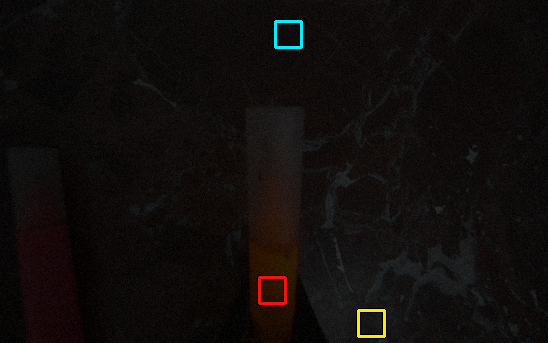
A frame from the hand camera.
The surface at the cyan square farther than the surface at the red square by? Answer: approximately 7.6 centimeters
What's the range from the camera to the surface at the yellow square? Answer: approximately 11.4 centimeters
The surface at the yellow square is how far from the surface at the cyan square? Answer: approximately 17.9 centimeters
